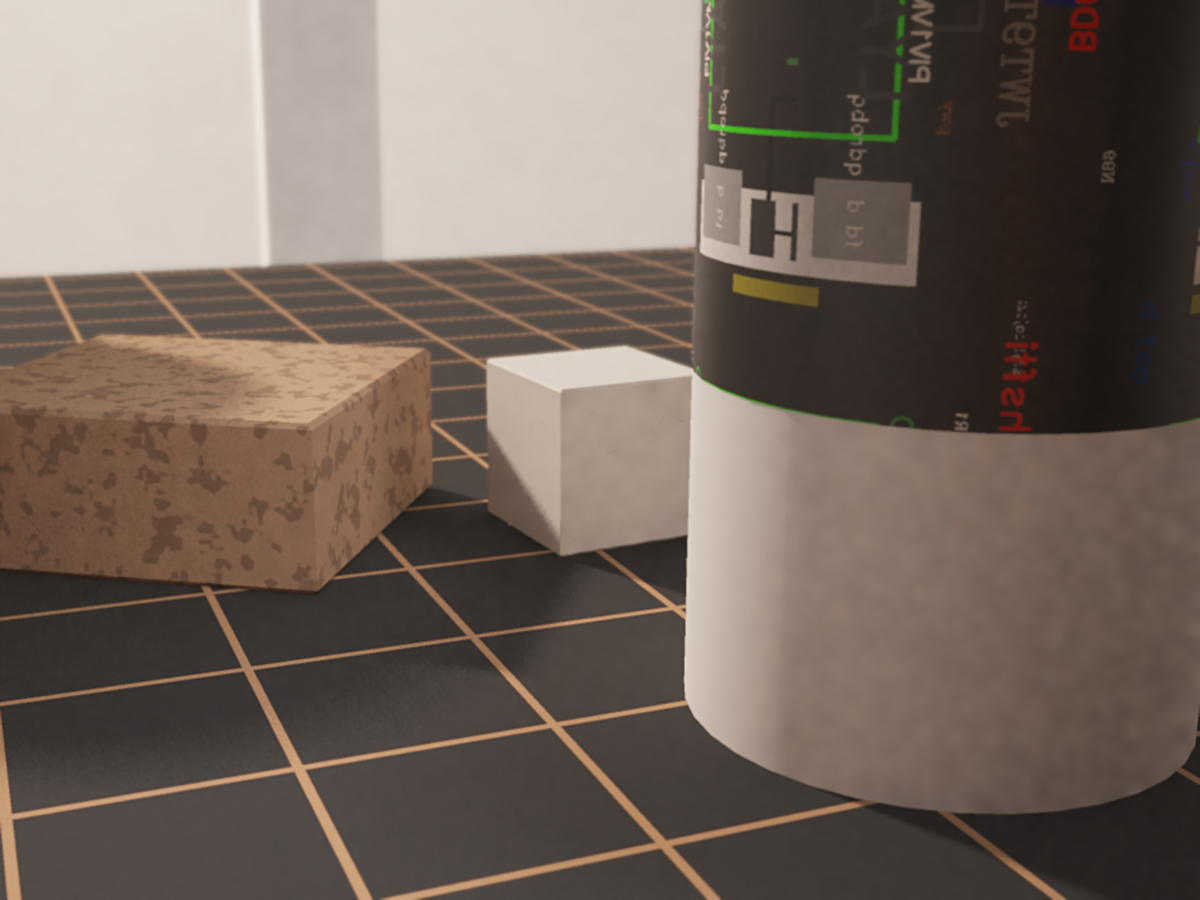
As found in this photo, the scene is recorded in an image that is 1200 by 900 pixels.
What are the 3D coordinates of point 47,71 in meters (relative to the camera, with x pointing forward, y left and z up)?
(2.843, 1.023, 0.701)

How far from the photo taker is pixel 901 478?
0.150m

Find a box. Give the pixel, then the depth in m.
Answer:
(209, 459), 0.215 m

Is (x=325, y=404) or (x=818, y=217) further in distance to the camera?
(x=325, y=404)

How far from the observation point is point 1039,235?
0.466 feet

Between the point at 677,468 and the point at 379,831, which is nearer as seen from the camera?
the point at 379,831

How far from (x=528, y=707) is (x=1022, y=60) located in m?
0.091

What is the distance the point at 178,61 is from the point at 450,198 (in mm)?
563

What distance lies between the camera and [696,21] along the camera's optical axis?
297.4 centimetres

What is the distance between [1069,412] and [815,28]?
1.72 inches

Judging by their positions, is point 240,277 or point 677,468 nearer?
point 677,468

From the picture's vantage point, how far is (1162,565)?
155 millimetres

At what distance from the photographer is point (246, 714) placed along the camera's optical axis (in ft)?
0.586

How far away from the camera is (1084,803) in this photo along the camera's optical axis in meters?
0.159

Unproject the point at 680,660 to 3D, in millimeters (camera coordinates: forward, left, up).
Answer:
(196, -10, -27)

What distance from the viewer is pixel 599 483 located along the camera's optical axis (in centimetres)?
23.5

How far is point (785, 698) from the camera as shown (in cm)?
16.3

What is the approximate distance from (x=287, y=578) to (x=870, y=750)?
94mm
